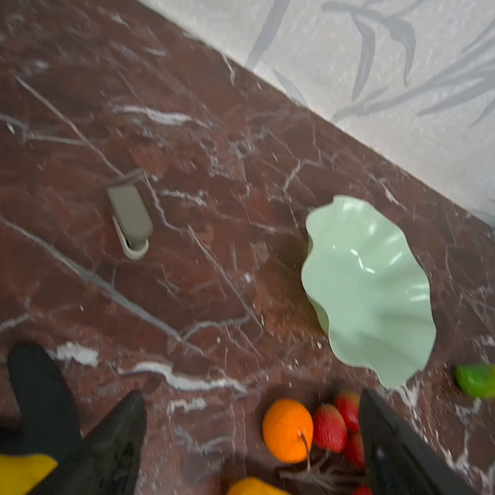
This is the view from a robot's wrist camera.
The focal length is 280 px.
**Question:** Relative to the gripper's fingertips, which is closer, the wrinkled round orange at x=287, y=420 or the red strawberry at x=328, y=421?
A. the red strawberry
B. the wrinkled round orange
**Answer:** B

**Question:** Which side of the frame must the fruit bowl at x=364, y=277 be shifted toward so it is in line with the gripper?
A. right
B. left
**Answer:** B

**Question:** Regarding the picture, is the fruit bowl at x=364, y=277 down or up from the red strawberry at x=328, y=421?
A. up
B. down
**Answer:** A

**Question:** Does the red strawberry at x=328, y=421 lie closer to the camera than the fruit bowl at x=364, y=277, or farther from it?
A. closer
B. farther
**Answer:** A

